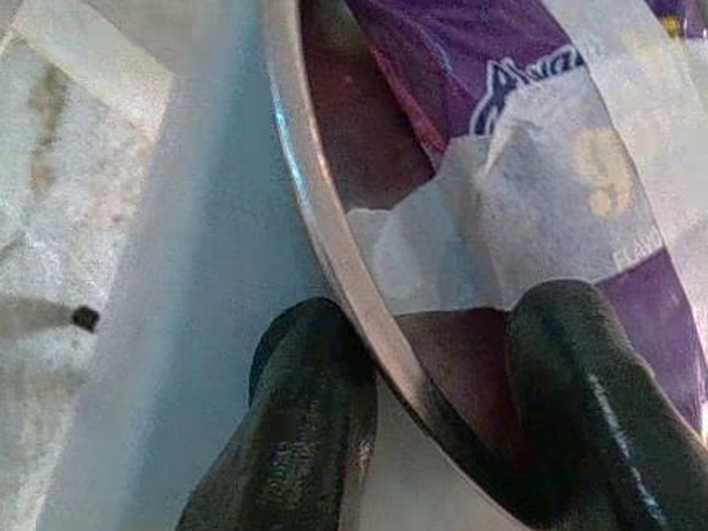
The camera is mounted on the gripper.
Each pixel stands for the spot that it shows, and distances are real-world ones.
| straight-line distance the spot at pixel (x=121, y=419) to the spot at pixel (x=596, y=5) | 12.2 centimeters. |
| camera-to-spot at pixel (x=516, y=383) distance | 8.9 centimeters. |
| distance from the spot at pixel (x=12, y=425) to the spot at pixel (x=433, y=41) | 71.6 centimeters. |
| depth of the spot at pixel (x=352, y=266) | 9.0 centimeters. |
